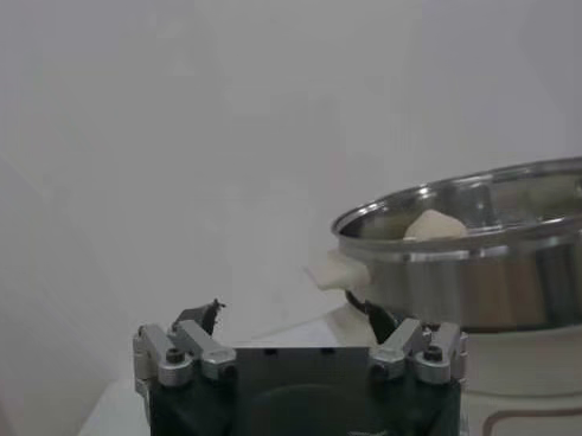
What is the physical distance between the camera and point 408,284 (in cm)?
29.6

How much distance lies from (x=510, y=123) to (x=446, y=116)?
0.129 meters

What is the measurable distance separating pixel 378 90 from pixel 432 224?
0.337m

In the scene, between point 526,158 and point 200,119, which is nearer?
point 200,119

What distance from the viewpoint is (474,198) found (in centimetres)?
49.7

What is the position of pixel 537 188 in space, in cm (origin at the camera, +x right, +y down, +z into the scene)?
(28.2, -3.3, 45.7)

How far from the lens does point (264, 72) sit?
0.656 m

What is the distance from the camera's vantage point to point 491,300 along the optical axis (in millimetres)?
268

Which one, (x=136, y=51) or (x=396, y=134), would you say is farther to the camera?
(x=396, y=134)

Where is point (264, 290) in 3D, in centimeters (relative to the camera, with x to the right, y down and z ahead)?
(-4.8, 13.2, 70.7)

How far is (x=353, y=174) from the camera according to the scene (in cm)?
70.6

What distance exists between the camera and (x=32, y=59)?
1.941 ft

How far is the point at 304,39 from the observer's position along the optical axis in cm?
66.0

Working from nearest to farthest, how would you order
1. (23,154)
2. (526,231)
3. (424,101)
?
(526,231), (23,154), (424,101)

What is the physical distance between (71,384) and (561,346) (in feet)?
2.398

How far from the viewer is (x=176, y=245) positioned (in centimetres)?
66.9

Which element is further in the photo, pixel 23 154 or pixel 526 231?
pixel 23 154

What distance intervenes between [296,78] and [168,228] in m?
0.337

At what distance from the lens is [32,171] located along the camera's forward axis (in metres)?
0.612

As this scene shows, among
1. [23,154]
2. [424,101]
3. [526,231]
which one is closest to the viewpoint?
[526,231]

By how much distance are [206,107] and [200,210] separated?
0.174 metres

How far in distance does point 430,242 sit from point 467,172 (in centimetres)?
52.5

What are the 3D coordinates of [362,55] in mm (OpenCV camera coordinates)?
(122, -281, 680)
